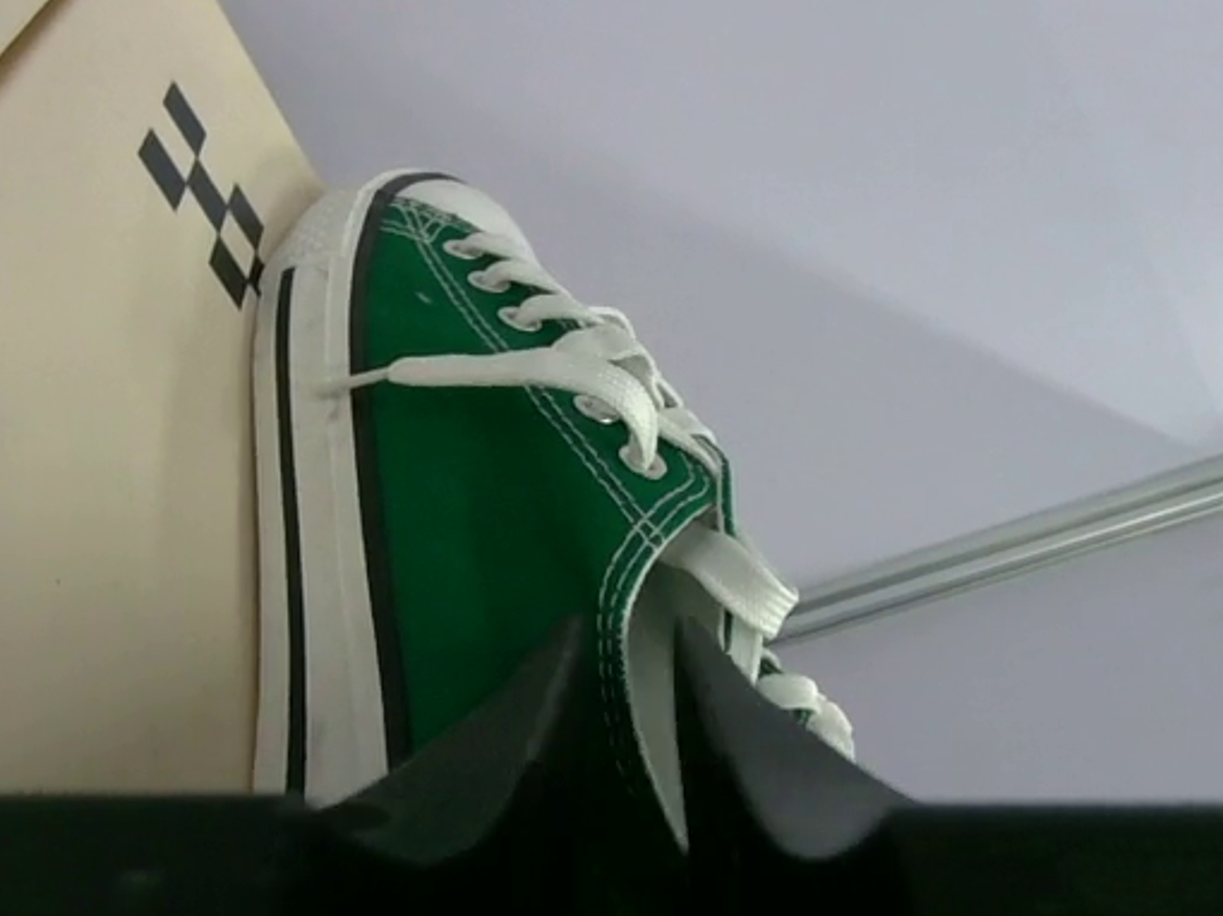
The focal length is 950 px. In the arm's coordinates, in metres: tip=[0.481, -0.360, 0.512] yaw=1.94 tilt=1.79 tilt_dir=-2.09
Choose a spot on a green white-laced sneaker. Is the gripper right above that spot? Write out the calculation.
Green white-laced sneaker: pixel (483, 468)
Spot straight below the gripper: (493, 694)
Offset right in the picture ~ -0.033 m
Offset up in the picture ~ 0.028 m
Picture right, in the arm's axes = (cos(yaw), sin(yaw)) = (cos(1.94), sin(1.94)) = (-0.361, 0.933)
Picture up, in the arm's axes = (-sin(yaw), cos(yaw)) = (-0.933, -0.361)
Move = offset right * picture right + offset up * picture up = -0.033 * (-0.361, 0.933) + 0.028 * (-0.933, -0.361) = (-0.014, -0.041) m
Target = tip + move = (0.481, -0.360) + (-0.014, -0.041) = (0.467, -0.401) m
Length of the move = sqrt((-0.014)**2 + (-0.041)**2) = 0.043 m
Lined up (within 0.02 m)? 0.043 >= 0.02, so no
